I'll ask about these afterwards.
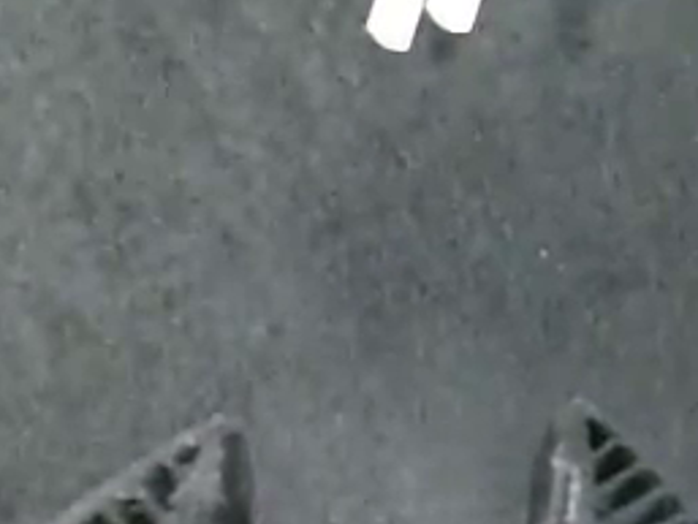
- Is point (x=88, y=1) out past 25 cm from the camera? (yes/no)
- no
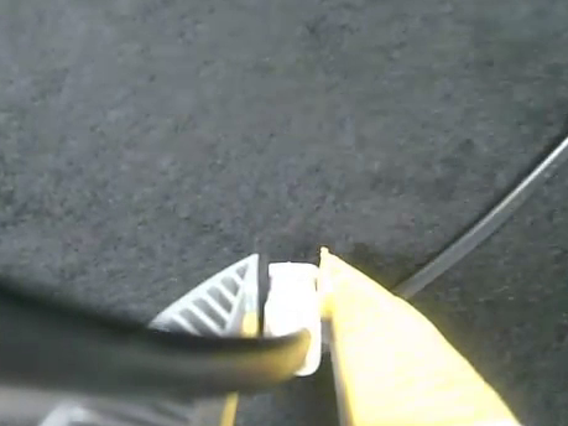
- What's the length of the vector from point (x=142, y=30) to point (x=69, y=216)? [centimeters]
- 4.4 cm
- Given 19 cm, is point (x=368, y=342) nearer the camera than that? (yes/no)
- yes
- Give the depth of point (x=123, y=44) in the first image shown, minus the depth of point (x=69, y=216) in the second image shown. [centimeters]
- 3.1 cm
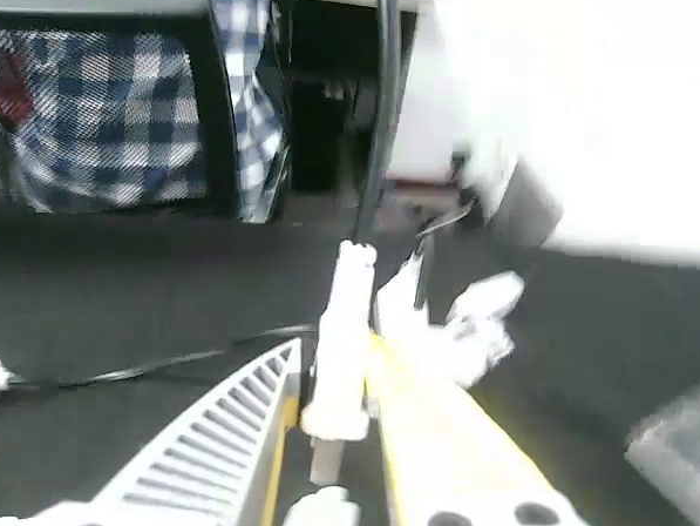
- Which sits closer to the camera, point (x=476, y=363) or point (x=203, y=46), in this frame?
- point (x=476, y=363)
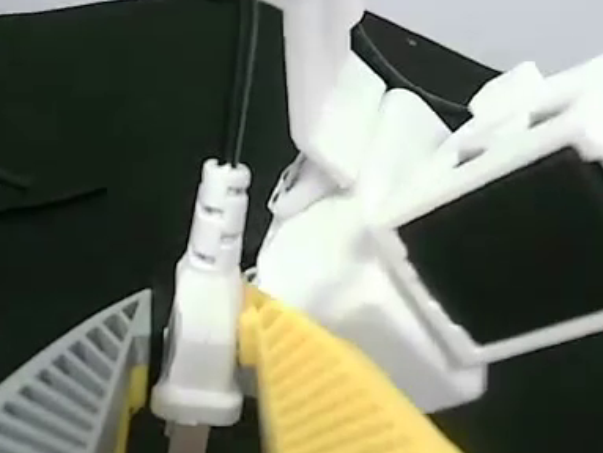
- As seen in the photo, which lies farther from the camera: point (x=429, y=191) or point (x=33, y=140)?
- point (x=33, y=140)
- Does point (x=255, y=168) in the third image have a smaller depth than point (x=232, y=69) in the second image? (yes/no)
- no
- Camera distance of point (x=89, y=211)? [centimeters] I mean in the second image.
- 12.8 cm
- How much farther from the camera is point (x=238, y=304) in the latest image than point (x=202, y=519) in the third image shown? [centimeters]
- 5.3 cm
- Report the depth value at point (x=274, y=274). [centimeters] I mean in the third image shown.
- 44.9 cm
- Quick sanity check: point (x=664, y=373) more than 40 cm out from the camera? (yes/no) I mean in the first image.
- no
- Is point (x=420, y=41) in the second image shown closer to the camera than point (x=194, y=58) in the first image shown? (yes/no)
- yes
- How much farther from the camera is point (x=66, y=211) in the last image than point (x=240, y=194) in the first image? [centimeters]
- 20.2 cm
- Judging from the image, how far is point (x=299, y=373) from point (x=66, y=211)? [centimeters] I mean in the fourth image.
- 27.9 cm
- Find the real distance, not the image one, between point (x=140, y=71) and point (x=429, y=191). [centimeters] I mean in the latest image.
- 39.9 cm
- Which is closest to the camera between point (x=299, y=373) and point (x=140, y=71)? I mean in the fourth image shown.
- point (x=299, y=373)
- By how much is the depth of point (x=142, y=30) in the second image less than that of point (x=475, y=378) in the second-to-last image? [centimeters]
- 27.1 cm
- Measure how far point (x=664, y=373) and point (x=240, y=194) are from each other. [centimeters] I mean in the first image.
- 5.6 cm
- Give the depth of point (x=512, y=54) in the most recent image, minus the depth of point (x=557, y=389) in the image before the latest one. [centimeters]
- 23.0 cm
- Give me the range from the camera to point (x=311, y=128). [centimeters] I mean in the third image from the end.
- 12.1 cm
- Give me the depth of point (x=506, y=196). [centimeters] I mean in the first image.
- 15.0 cm
